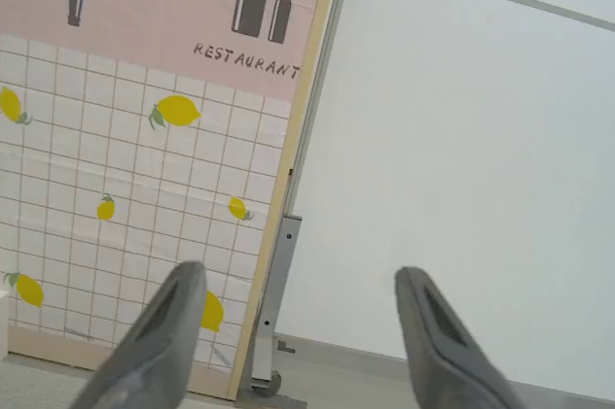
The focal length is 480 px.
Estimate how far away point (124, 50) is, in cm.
79.1
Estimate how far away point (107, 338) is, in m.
0.96
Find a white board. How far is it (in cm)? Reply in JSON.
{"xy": [549, 160], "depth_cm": 100.3}
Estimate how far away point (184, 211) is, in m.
0.87
